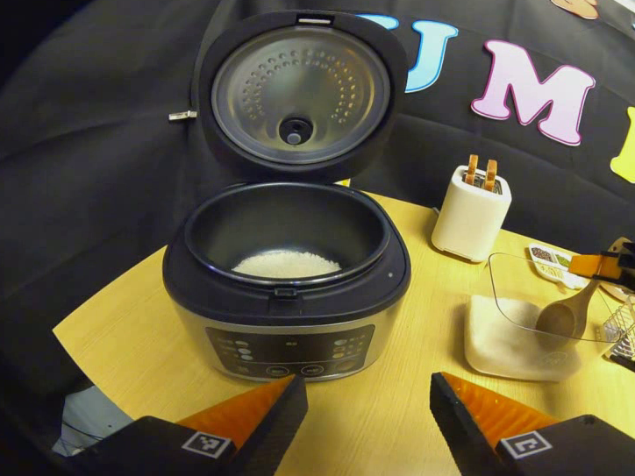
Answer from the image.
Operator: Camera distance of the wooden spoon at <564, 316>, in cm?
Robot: Looks like 21.8 centimetres.
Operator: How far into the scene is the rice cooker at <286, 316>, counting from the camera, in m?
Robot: Close to 0.176 metres.
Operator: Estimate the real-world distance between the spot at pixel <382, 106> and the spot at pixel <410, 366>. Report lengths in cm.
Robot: Roughly 35.0 centimetres.
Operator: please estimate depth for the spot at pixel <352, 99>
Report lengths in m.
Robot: Depth: 0.286 metres.
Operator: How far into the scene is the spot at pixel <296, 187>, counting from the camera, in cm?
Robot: It's roughly 34.7 centimetres from the lens.
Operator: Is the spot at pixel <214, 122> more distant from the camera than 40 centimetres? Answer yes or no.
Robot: no
